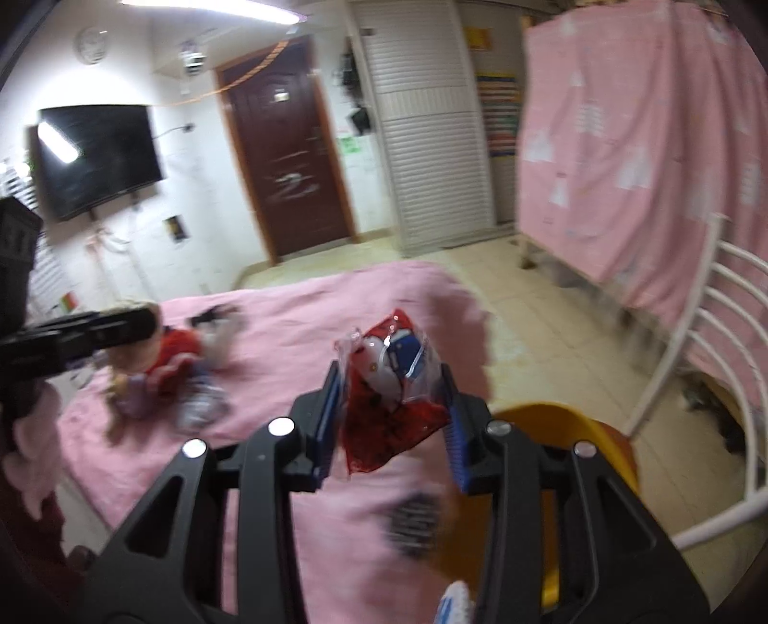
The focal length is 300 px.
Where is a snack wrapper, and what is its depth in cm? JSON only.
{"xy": [390, 365], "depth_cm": 9.8}
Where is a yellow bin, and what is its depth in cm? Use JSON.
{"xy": [547, 423], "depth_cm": 30.0}
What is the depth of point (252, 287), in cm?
239.6
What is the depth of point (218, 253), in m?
2.178
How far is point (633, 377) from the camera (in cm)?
88.9
